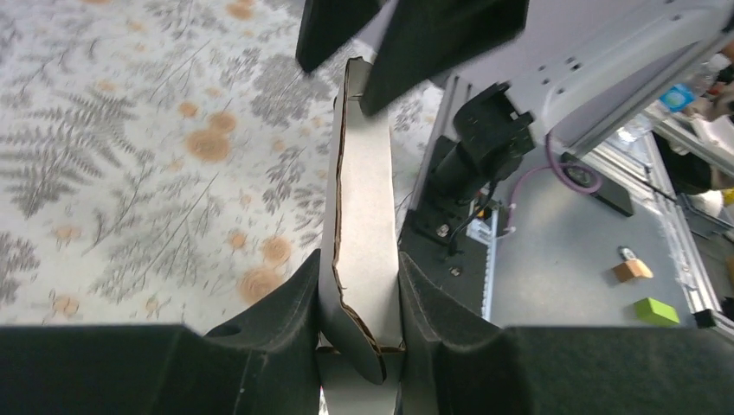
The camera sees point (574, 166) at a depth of 0.688 meters.
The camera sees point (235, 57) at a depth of 0.501 meters.
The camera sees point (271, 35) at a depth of 0.561 meters.
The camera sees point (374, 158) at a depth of 0.155 meters.
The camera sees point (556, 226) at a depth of 0.579 meters.
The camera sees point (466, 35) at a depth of 0.161 meters.
